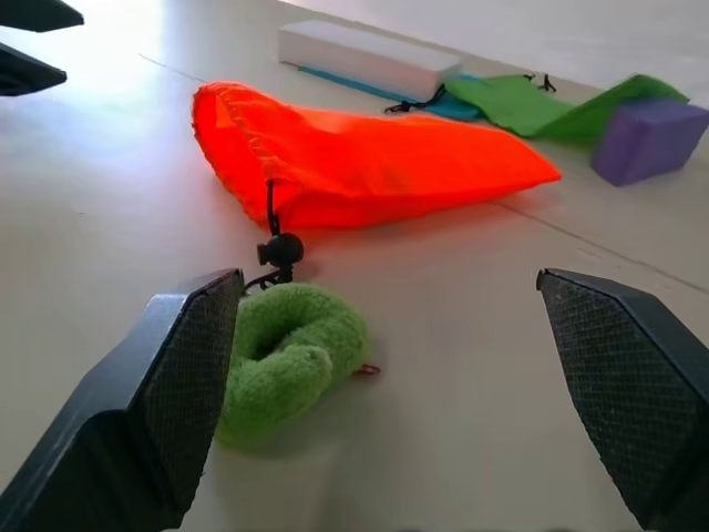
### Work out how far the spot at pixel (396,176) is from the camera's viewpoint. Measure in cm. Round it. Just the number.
25

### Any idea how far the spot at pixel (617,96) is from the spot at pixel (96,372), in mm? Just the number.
411

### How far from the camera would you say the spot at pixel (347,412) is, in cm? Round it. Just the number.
15

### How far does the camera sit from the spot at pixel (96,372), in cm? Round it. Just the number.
6

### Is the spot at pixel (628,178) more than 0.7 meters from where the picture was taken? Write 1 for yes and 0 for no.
0

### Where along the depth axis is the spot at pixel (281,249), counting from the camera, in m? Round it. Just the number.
0.20

